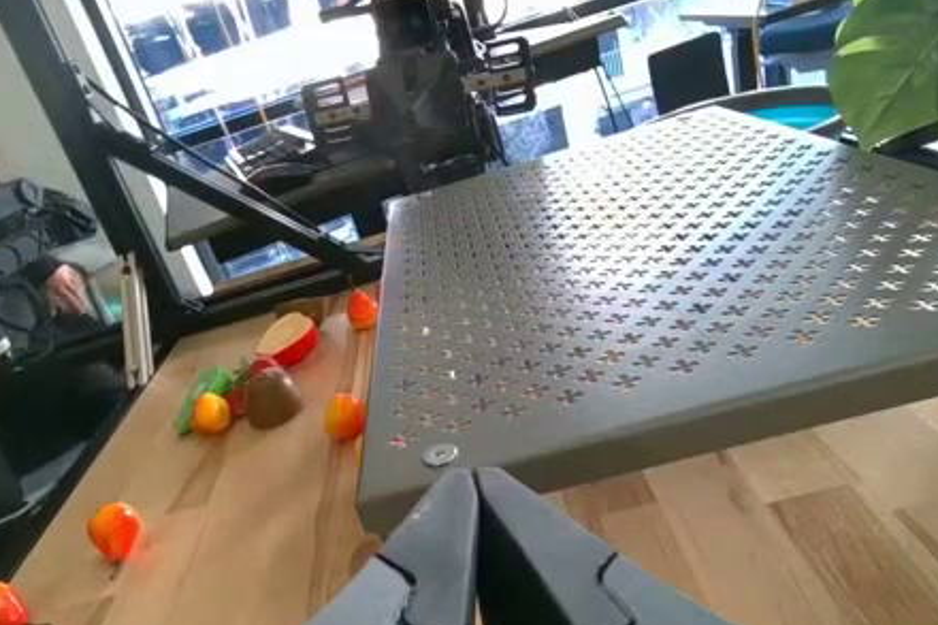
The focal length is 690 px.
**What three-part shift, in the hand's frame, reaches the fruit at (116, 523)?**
20.2 cm left; 18.6 cm down; 27.8 cm forward.

